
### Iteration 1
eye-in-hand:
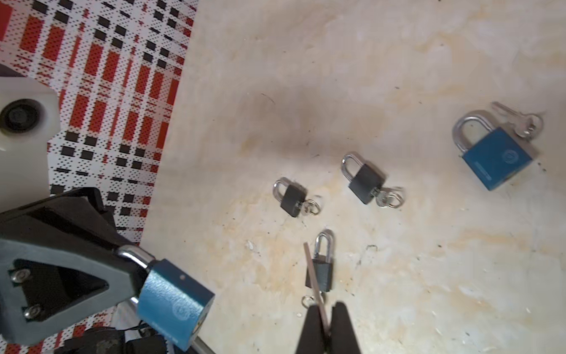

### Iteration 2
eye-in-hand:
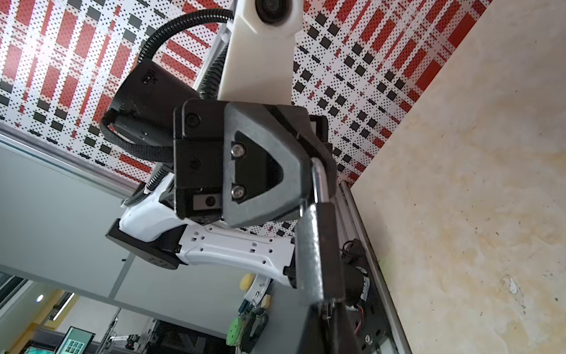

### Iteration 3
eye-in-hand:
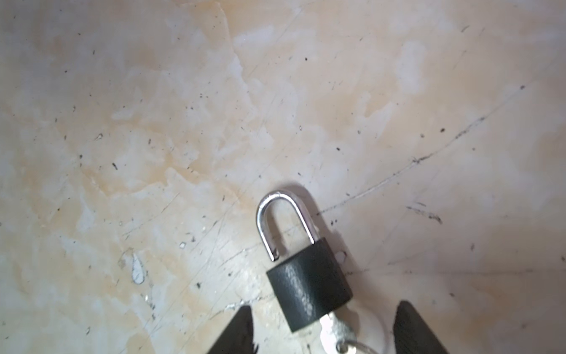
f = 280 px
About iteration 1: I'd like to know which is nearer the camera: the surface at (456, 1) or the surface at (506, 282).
The surface at (506, 282).
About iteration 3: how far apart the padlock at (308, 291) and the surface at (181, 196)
Roughly 9.0 cm.
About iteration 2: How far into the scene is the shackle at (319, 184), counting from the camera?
Roughly 10.5 cm.
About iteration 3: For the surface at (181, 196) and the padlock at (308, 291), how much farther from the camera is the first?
Roughly 4.6 cm.
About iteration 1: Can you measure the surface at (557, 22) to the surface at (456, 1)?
Roughly 9.4 cm.
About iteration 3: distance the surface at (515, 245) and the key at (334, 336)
Roughly 8.7 cm.
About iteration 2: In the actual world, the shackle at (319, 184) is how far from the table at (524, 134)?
Roughly 39.3 cm.
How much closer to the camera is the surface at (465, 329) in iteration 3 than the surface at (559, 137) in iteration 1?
7.3 cm.
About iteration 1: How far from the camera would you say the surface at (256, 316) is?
Roughly 40.0 cm.
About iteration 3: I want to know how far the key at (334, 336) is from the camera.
Roughly 13.3 cm.
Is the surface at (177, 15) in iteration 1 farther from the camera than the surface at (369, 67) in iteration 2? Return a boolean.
True
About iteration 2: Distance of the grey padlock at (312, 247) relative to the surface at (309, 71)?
Roughly 61.0 cm.
